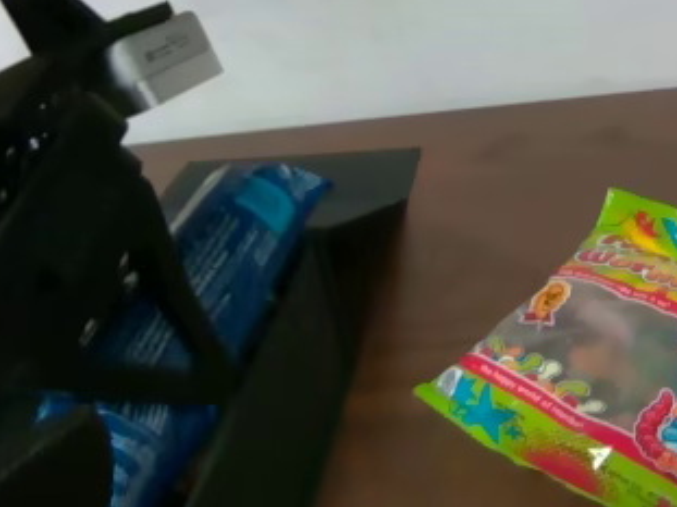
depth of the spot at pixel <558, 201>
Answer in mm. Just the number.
446

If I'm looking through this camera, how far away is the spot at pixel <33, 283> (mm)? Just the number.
169

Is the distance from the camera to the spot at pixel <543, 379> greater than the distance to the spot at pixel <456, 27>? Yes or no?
no

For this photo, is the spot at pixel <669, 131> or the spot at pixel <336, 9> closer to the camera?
spot at pixel <669, 131>

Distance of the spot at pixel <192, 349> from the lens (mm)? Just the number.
226

